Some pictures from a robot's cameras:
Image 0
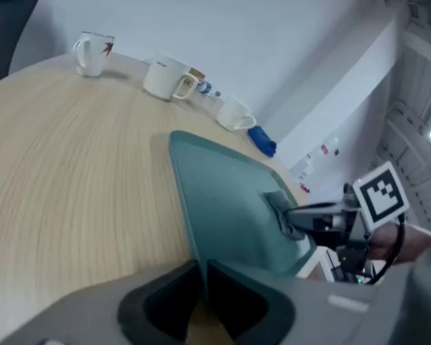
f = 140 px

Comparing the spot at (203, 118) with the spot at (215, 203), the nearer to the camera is the spot at (215, 203).
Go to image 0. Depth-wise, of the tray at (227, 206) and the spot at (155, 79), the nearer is the tray at (227, 206).
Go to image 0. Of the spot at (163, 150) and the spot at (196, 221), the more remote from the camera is the spot at (163, 150).
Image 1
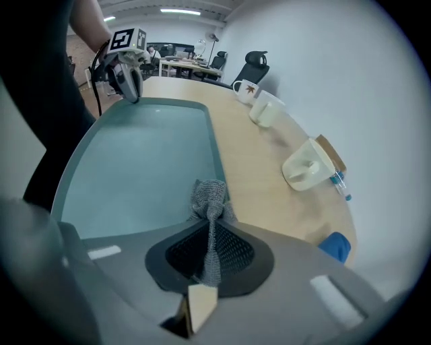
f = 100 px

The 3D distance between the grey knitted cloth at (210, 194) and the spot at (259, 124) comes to 11.5 inches.
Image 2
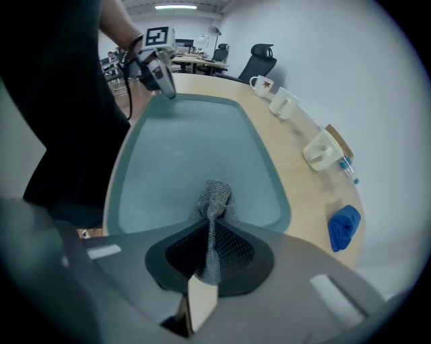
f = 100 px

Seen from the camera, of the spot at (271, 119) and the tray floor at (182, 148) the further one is the spot at (271, 119).
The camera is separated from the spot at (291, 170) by 7.4 inches.
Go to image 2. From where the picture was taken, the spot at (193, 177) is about 5.5 inches away.
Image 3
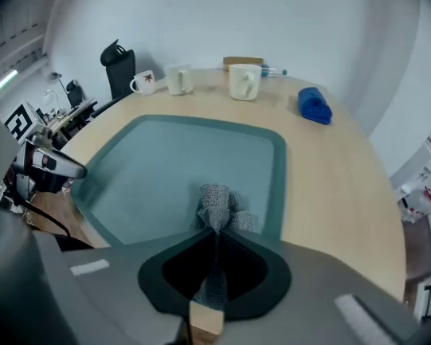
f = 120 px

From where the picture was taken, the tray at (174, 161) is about 6.9 inches away.
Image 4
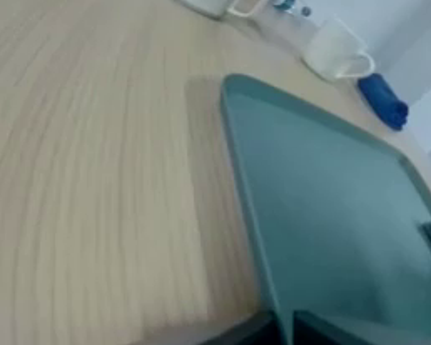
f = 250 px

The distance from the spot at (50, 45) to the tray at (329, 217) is 8.8 inches.
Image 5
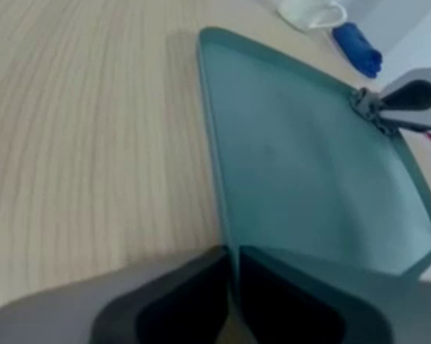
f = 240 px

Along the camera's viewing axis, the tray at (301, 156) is 7.2 inches out.
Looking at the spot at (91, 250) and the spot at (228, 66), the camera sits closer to the spot at (91, 250).
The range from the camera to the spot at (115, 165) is 4.3 inches.
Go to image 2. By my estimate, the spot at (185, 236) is 2.6 inches from the camera.
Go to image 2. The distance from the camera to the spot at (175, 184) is 5.0 inches.
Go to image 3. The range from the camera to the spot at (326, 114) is 7.9 inches.
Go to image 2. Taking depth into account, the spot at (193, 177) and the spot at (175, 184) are 1.0 inches apart.
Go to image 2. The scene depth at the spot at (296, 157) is 8.5 inches.
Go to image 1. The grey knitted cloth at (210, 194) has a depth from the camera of 4.7 inches.
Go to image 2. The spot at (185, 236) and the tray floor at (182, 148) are 5.1 inches apart.
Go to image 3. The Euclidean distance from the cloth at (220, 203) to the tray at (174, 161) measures 4.0 inches.
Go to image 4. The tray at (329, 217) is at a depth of 6.5 inches.
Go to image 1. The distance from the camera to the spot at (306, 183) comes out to 6.1 inches.
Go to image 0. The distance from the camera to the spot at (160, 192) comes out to 5.0 inches.
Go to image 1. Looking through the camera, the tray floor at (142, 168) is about 4.8 inches away.
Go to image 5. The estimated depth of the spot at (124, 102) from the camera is 5.0 inches.
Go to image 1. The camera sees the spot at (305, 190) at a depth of 7.6 inches.
